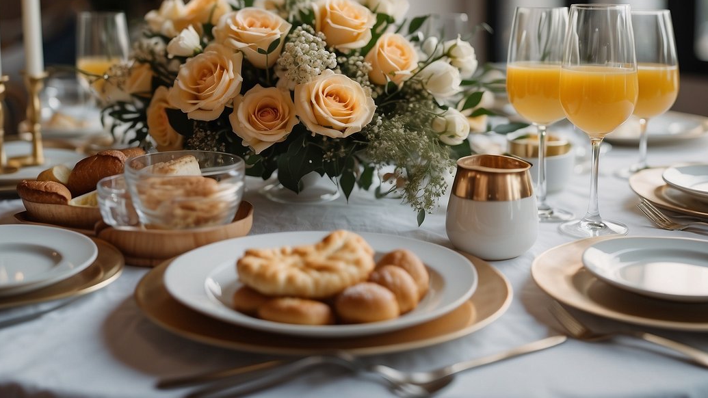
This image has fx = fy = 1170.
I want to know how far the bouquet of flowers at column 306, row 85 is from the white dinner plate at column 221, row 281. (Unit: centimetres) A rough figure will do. About 29 cm
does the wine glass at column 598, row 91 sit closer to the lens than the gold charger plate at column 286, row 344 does No
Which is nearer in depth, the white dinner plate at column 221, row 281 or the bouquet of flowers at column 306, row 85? The white dinner plate
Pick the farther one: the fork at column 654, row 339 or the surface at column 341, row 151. The surface at column 341, row 151
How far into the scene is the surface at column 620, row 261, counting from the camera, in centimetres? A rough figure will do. About 109 cm
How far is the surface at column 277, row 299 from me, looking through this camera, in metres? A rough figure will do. About 0.95 m
